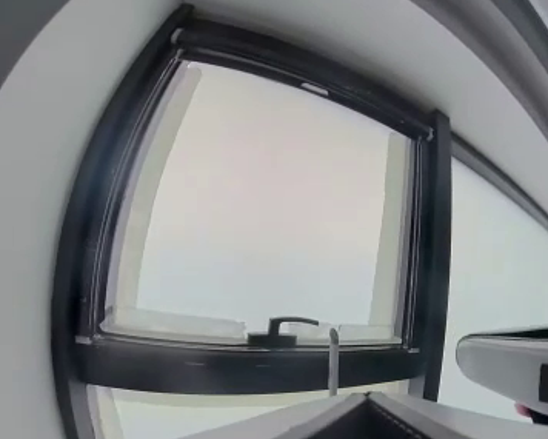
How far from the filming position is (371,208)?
68.1 centimetres

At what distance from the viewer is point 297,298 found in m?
0.582

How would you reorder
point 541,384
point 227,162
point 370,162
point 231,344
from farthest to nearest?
point 370,162 → point 227,162 → point 231,344 → point 541,384

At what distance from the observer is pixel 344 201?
669mm

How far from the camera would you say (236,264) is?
58.1 cm

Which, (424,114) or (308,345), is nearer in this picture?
(308,345)

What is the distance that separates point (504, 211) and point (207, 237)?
1361mm

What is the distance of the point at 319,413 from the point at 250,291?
0.510 meters

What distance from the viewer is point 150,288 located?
0.537 metres

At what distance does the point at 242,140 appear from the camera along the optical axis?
658 millimetres

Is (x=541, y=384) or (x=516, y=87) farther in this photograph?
(x=516, y=87)

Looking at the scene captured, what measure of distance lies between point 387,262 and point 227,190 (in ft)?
1.649

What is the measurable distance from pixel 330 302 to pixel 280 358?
0.678 feet

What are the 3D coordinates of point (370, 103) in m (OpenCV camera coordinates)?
(0.264, -0.364, 0.657)

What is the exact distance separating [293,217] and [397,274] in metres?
0.370

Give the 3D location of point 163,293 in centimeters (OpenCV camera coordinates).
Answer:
(-26.2, 15.8, 53.9)

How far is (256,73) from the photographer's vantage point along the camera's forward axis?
0.646 metres

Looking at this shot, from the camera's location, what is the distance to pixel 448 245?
0.571 m

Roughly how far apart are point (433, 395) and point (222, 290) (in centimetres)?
67.1

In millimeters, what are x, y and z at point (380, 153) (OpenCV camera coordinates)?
(344, -239, 738)

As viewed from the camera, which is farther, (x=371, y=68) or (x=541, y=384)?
(x=371, y=68)

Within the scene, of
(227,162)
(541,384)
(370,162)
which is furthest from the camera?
(370,162)

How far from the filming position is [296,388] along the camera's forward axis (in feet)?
1.481
